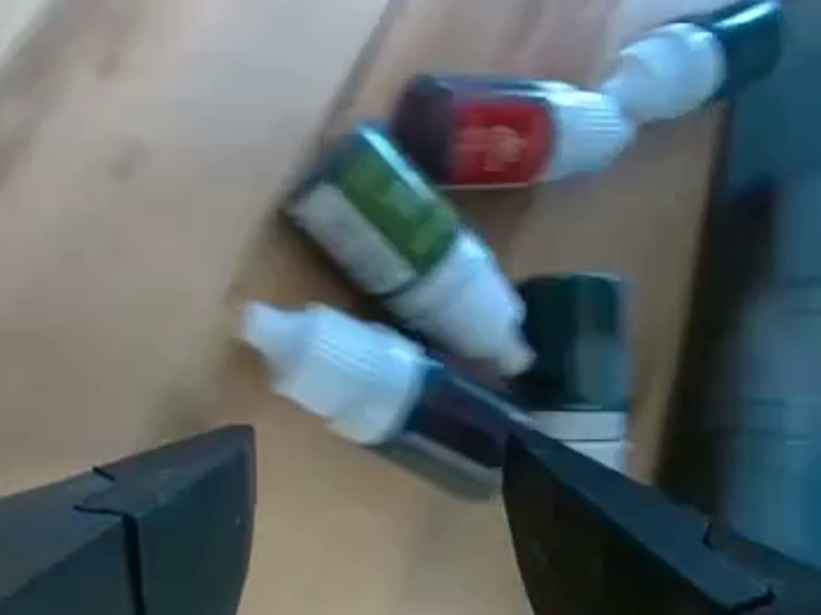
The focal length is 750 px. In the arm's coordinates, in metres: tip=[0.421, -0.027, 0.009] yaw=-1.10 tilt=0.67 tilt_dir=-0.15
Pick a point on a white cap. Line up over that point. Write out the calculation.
White cap: at (373, 384)
Where the gripper would land: (383, 454)
Gap right in the picture ≈ -0.003 m
Gap up in the picture ≈ 0.010 m
Picture right, in the arm's axes = (cos(yaw), sin(yaw)) = (cos(-1.10), sin(-1.10)) = (0.454, -0.891)
Picture up, in the arm's axes = (-sin(yaw), cos(yaw)) = (0.891, 0.454)
Move = gap right · picture right + gap up · picture up = -0.003 · (0.454, -0.891) + 0.010 · (0.891, 0.454) = (0.008, 0.007) m
New position = tip + move = (0.421, -0.027) + (0.008, 0.007) = (0.429, -0.020) m
Distance to move = √(0.008² + 0.007²) = 0.011 m
Lined up to begin with (within 0.02 m)? 0.011 < 0.02, so yes
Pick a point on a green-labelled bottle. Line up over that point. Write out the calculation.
Green-labelled bottle: at (403, 236)
Where the gripper would land: (383, 454)
Gap right in the picture ≈ 0.001 m
Gap up in the picture ≈ 0.032 m
Picture right, in the arm's axes = (cos(yaw), sin(yaw)) = (cos(-1.10), sin(-1.10)) = (0.454, -0.891)
Picture up, in the arm's axes = (-sin(yaw), cos(yaw)) = (0.891, 0.454)
Move = gap right · picture right + gap up · picture up = 0.001 · (0.454, -0.891) + 0.032 · (0.891, 0.454) = (0.029, 0.014) m
New position = tip + move = (0.421, -0.027) + (0.029, 0.014) = (0.450, -0.013) m
Distance to move = √(0.029² + 0.014²) = 0.032 m
Lined up to begin with (within 0.02 m)? 0.032 ≥ 0.02, so no
